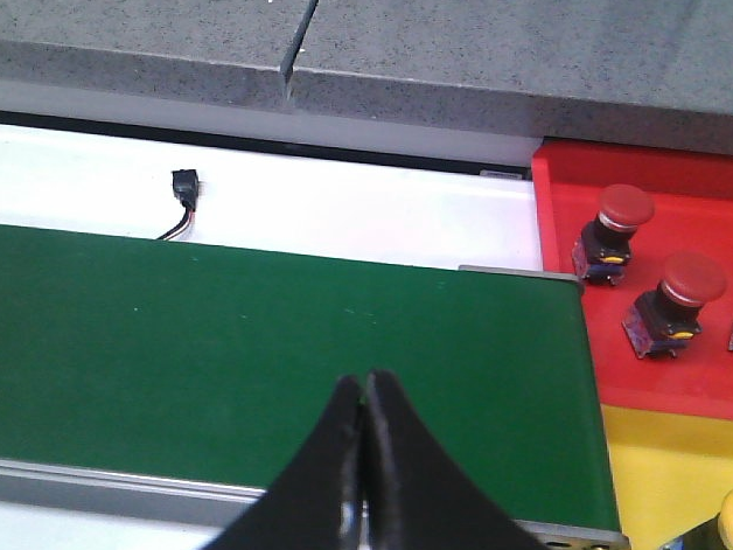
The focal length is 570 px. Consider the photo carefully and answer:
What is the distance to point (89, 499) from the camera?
31.3 cm

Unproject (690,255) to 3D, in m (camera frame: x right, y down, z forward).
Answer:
(0.205, -0.013, 0.368)

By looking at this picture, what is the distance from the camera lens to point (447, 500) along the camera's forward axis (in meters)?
0.07

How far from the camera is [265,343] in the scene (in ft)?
1.07

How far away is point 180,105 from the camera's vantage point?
51.2 cm

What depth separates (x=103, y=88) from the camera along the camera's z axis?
49.5cm

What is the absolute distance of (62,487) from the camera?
0.30m

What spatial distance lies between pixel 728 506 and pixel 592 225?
21.0cm

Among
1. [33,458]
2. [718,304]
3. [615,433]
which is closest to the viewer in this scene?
[33,458]

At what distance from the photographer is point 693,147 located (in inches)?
18.33

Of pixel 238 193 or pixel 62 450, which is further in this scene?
pixel 238 193

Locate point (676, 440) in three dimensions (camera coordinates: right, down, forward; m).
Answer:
(0.191, 0.102, 0.361)

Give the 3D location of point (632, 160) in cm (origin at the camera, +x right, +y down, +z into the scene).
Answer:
(22.4, -9.7, 48.8)

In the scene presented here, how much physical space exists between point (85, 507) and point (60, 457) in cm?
6.1

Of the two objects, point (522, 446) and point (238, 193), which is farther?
point (238, 193)

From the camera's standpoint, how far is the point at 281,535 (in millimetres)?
64

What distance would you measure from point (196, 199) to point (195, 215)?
0.02 meters

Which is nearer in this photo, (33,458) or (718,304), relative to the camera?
(33,458)

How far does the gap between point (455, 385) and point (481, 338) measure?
0.04 m

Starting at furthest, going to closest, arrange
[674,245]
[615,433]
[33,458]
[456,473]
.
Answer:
[674,245], [615,433], [33,458], [456,473]

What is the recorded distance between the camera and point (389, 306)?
0.35 meters

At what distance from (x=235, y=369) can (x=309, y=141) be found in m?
0.28

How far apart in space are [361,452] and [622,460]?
1.076ft
